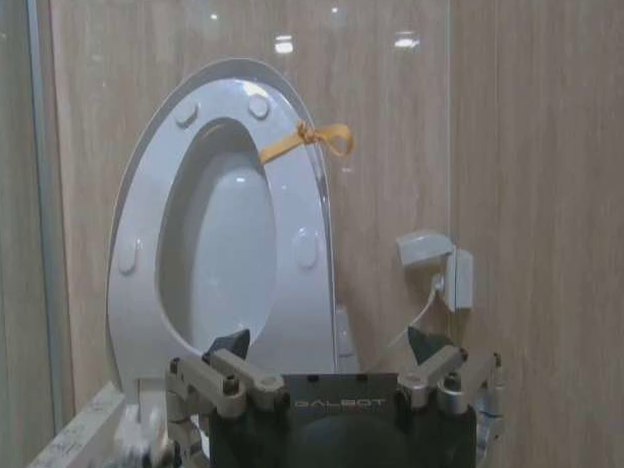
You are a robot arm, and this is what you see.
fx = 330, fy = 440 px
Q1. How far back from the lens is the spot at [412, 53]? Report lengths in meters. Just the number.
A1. 0.832

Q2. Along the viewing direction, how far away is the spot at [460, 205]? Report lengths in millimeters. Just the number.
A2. 755

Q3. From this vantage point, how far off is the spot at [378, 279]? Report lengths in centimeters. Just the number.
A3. 85.1

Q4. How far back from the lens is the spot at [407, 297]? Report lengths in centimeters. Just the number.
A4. 83.7

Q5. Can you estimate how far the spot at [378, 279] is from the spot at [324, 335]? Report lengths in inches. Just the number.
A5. 15.2

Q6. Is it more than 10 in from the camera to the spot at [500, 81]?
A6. Yep.

